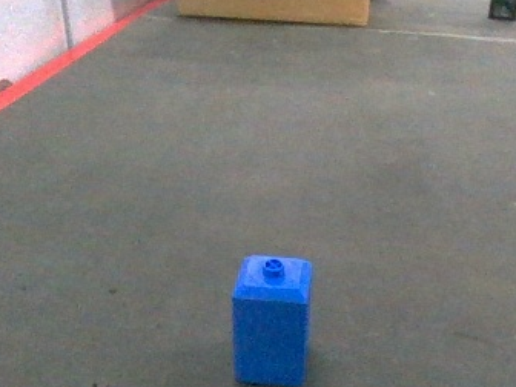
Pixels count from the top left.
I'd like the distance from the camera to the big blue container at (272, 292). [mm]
365
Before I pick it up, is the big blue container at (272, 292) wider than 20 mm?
yes
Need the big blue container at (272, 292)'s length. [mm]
82
